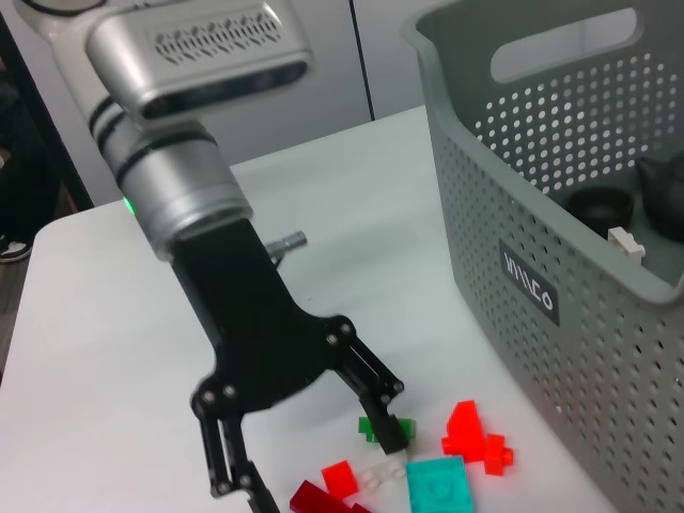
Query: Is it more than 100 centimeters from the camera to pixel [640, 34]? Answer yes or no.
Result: No.
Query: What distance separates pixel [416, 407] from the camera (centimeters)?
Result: 40.2 centimeters.
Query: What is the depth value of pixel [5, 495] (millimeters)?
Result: 416 millimeters.
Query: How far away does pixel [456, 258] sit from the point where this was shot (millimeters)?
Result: 439 millimeters.
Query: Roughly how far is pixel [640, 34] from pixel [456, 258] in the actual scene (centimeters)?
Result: 20.5 centimeters.
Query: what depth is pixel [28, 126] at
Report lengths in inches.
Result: 79.0 inches.
